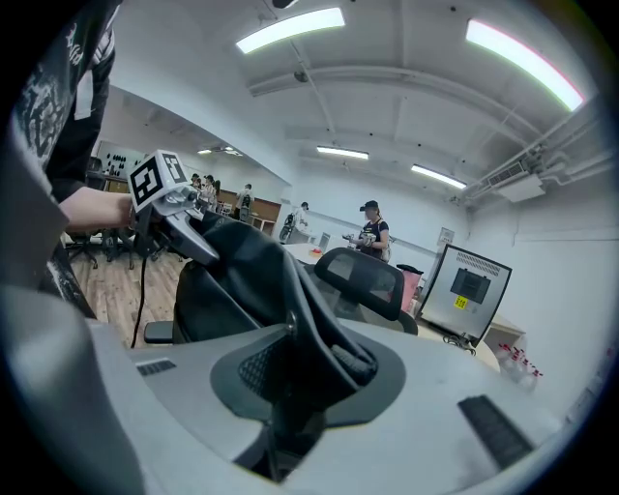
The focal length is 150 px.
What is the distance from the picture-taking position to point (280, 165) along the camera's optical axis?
4.19m

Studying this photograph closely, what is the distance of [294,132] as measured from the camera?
3642 millimetres

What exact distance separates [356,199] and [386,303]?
14.391 feet

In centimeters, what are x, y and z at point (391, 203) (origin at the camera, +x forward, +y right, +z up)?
(398.1, 242.2, 117.1)

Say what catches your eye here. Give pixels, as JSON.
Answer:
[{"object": "black bag", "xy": [261, 280]}]

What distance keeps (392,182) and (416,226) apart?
152.6cm

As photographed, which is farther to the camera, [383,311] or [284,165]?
[284,165]

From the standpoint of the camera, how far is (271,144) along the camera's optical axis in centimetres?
350.6

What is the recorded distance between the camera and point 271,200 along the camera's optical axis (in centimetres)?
526.9

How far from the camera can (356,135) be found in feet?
9.97

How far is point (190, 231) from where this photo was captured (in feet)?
0.59

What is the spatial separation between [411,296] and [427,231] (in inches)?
155.46

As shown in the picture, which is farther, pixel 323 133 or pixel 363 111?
pixel 323 133

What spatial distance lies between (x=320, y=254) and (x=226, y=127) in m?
3.15

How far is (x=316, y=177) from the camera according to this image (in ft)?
15.84

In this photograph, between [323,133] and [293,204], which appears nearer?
[323,133]

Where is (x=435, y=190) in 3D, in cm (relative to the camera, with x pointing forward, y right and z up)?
(338.1, 368.5, 151.9)

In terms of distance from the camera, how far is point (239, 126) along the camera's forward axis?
2493mm
